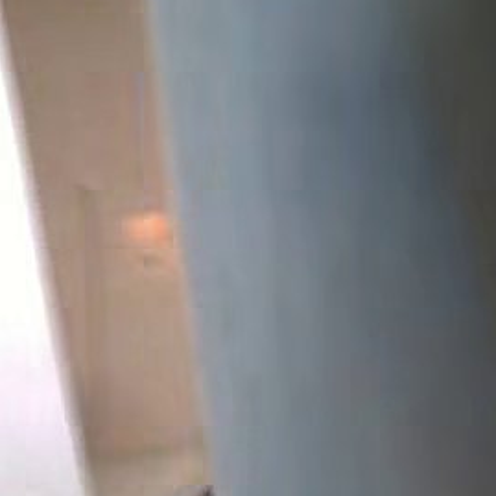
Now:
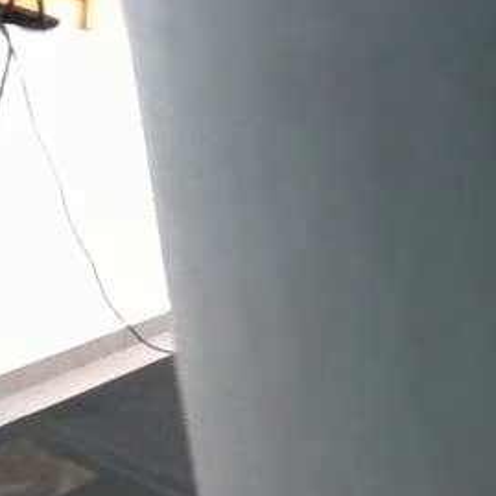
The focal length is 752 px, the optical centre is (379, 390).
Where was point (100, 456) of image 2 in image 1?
out of view
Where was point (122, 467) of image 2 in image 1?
out of view
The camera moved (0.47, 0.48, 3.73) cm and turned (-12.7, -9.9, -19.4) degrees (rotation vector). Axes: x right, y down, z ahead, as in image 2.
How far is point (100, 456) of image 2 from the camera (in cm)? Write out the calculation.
Match in image 1: out of view, so can't triangulate
Depth ≈ 44.2 cm
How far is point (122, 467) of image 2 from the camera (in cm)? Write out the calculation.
Match in image 1: out of view, so can't triangulate
Depth ≈ 43.4 cm
